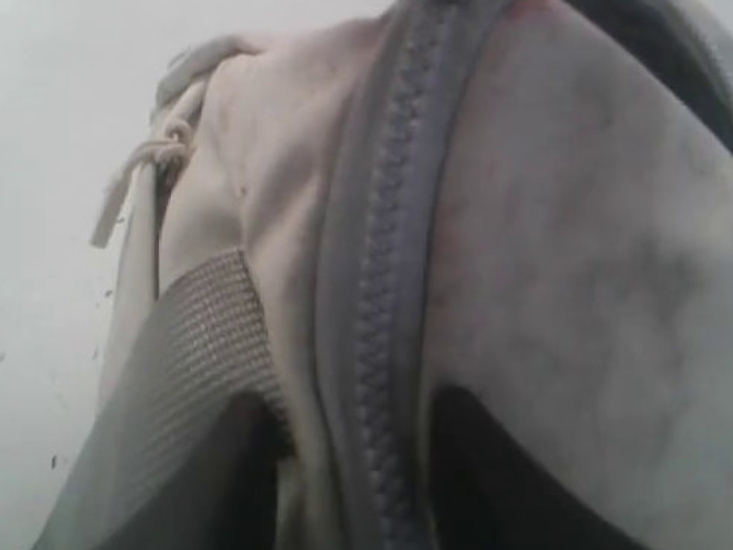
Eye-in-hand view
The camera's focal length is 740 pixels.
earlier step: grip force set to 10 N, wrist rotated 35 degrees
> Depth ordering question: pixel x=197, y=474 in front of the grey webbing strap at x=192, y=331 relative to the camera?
Yes
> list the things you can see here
A dirty pale fabric bag with a zipper, a grey woven panel and a knotted cord, plus dark gripper fingers and a white surface behind.
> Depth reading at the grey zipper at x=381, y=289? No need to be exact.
Roughly 4 inches
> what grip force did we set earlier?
10 N
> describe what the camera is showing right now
A close-up of a stained, pale fabric bag with a closed zipper running down it, with the dark gripper fingertips blurred at the bottom.
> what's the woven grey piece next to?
It's next to the pale fabric edge, to the left of the zipper.
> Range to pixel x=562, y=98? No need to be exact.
Roughly 5 inches
